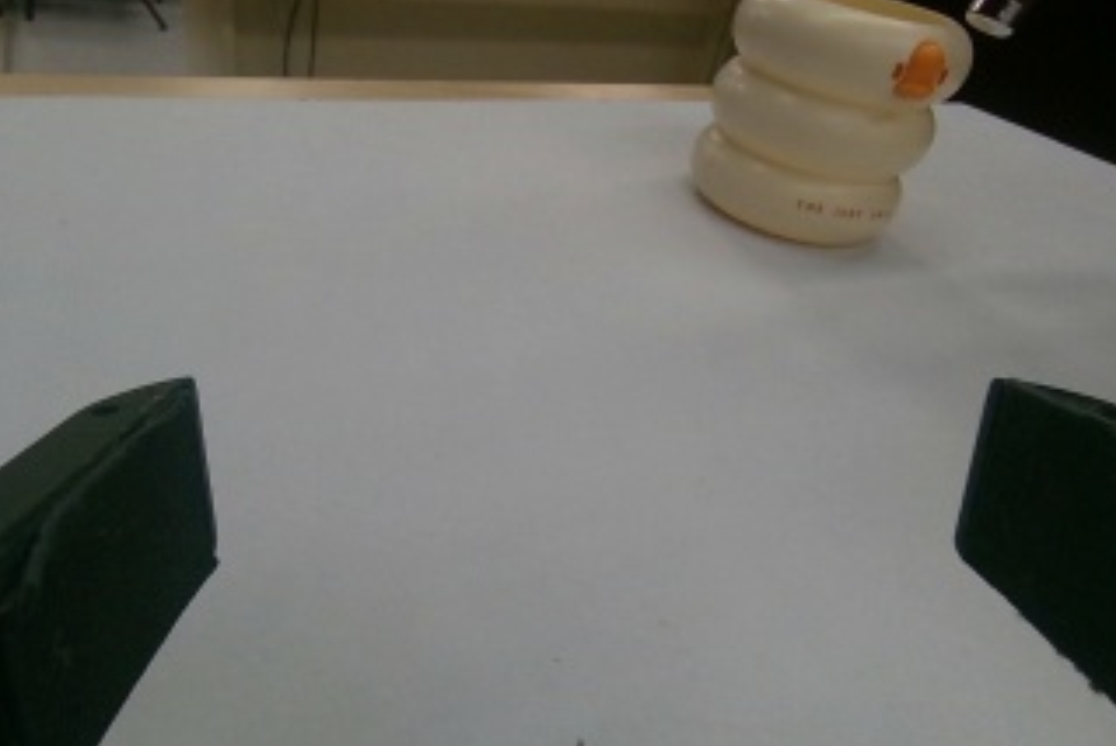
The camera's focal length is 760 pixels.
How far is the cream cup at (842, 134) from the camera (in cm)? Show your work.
True size ≈ 9.4 cm
Edge pixels: (714, 101), (920, 154)
Size in the image = √((920 − 714)² + (154 − 101)²) = 213 px
Depth = focal length × true size ÷ size in the image = 760 × 9.4 ÷ 213 = 33.5 cm
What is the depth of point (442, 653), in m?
0.160
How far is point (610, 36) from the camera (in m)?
1.704
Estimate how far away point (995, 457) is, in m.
0.088
